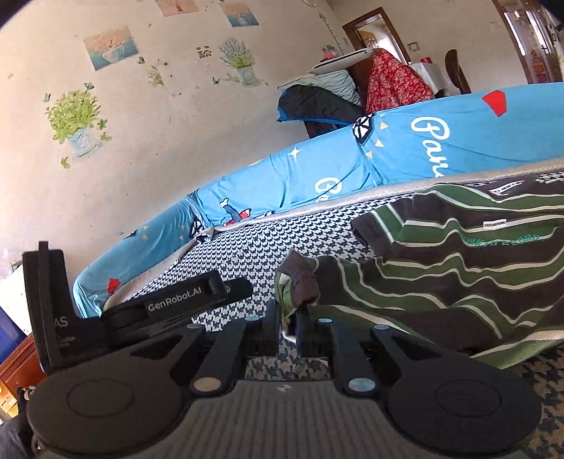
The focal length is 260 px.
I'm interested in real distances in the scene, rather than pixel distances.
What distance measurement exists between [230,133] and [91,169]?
885 millimetres

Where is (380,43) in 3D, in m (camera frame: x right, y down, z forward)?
(1.565, -3.240, 3.097)

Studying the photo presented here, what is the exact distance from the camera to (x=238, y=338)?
0.08 meters

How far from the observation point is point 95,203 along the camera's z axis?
3.563 feet

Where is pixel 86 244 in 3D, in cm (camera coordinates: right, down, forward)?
(-100.2, -0.4, 106.1)

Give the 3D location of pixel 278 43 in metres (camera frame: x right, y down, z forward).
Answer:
(-0.044, -1.737, 1.785)

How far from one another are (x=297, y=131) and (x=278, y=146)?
24.6cm

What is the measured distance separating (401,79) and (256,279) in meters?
1.32

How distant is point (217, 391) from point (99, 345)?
0.12 m

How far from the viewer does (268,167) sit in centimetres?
74.9

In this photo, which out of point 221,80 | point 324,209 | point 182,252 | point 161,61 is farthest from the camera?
point 221,80

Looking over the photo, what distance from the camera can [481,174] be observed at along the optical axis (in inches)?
15.88

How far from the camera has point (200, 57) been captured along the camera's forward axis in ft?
4.54

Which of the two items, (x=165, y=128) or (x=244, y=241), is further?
(x=165, y=128)

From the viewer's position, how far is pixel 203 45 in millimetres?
1381

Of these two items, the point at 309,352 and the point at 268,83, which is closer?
the point at 309,352

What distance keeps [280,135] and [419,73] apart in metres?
1.11

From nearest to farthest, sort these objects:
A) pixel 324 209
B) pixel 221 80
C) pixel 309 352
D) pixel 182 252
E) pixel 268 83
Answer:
1. pixel 309 352
2. pixel 324 209
3. pixel 182 252
4. pixel 221 80
5. pixel 268 83

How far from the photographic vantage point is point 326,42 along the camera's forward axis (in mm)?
2179

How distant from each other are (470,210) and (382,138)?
0.28 meters

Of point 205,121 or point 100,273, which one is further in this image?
point 205,121

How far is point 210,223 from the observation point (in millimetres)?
981

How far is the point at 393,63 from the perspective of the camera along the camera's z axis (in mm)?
1087
